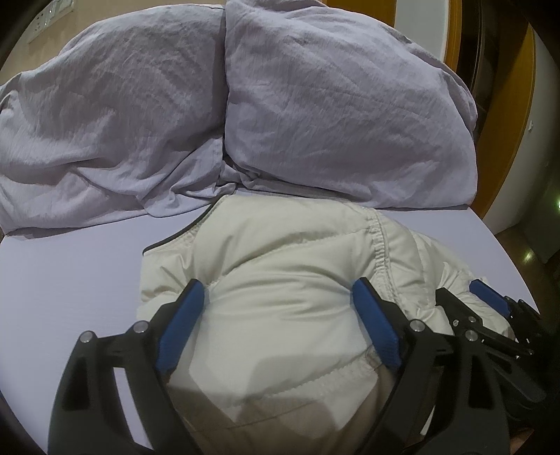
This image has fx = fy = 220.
Prompt: Camera distance of pixel x=386, y=244? Measure in cm.
Response: 13.1 centimeters

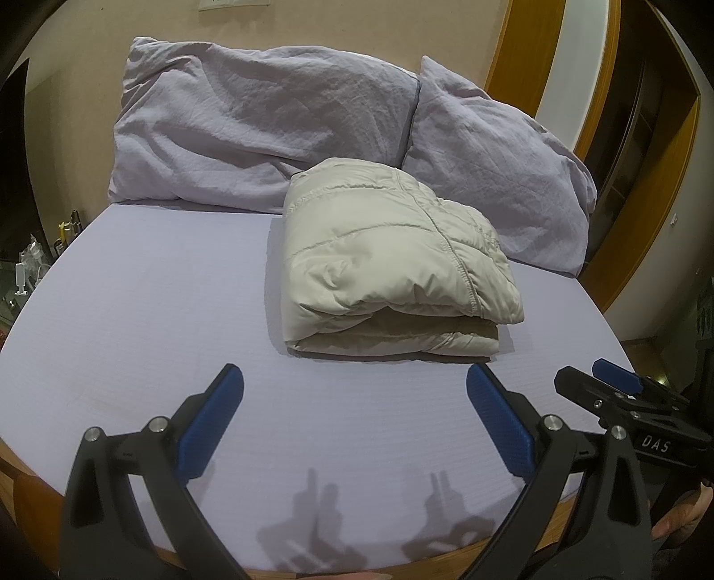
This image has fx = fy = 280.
Prompt: Camera distance of pixel x=296, y=345? Measure in cm.
Response: 23.3 centimeters

